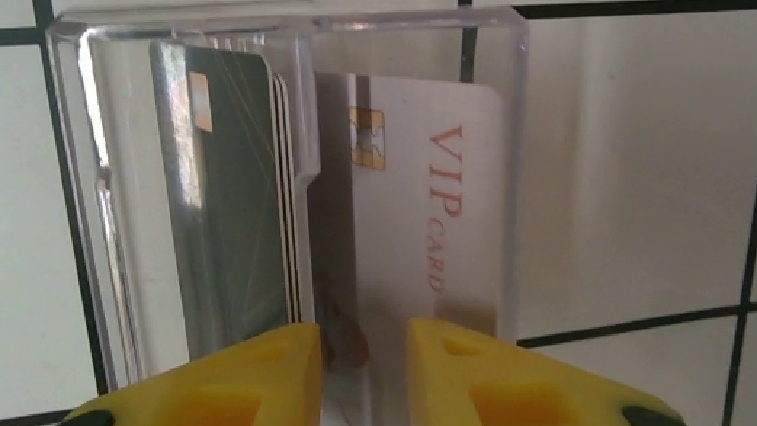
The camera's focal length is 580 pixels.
Input: fingertips to the pale pink VIP credit card, full move in tool frame pls
Output: Should be 0.7 cm right, 2.1 cm up and 1.3 cm forward.
